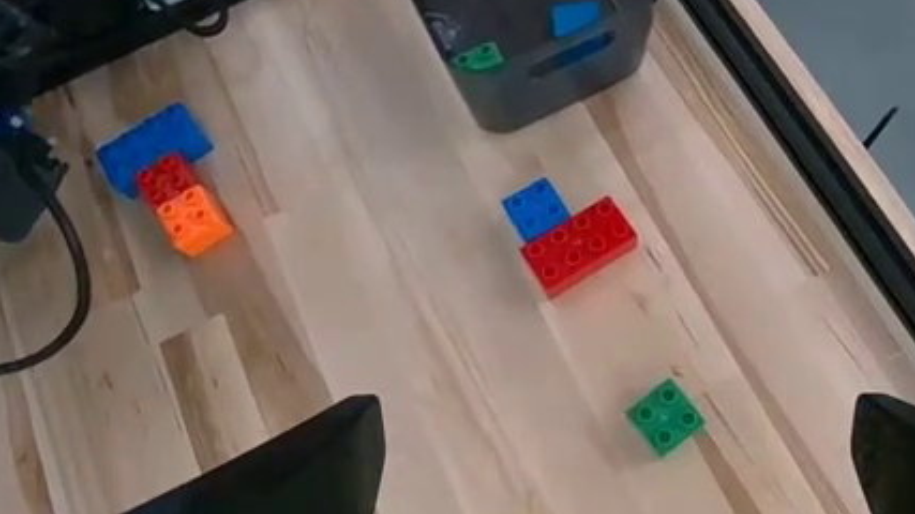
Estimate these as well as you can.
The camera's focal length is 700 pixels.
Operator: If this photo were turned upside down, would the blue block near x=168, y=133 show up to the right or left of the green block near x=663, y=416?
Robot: right
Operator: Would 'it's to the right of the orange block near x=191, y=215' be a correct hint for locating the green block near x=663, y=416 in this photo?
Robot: yes
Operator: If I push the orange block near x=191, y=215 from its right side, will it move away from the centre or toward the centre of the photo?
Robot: away from the centre
